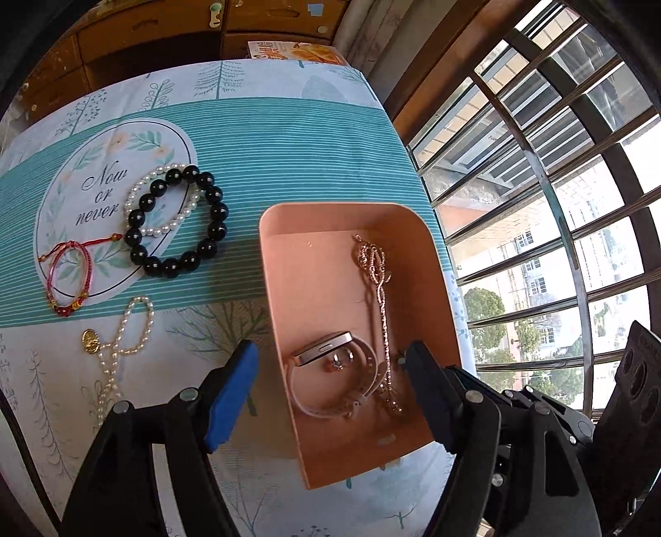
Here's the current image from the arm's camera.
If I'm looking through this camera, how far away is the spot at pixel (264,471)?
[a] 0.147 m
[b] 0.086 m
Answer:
a
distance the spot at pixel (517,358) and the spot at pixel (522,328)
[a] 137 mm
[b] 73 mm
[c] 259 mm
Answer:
b
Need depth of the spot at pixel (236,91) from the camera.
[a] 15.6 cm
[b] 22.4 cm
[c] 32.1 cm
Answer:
b
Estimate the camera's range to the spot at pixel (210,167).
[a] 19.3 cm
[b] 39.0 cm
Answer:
a
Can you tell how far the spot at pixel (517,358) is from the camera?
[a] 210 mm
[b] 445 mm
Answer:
b
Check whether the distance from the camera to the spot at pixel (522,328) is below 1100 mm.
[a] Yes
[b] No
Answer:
a
